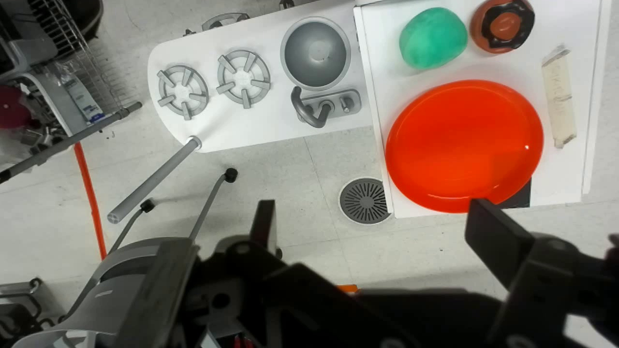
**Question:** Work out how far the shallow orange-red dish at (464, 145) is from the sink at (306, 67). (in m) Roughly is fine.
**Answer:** 0.50 meters

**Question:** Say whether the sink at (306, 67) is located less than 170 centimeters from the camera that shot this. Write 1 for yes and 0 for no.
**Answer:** 1

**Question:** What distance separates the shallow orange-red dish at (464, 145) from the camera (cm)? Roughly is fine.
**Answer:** 46 centimeters

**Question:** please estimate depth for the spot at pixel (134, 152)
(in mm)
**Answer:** 1596 millimeters

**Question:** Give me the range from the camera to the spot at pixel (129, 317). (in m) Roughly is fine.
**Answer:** 0.09 meters

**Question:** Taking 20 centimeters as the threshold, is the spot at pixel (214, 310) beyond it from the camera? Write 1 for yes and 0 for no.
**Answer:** 0

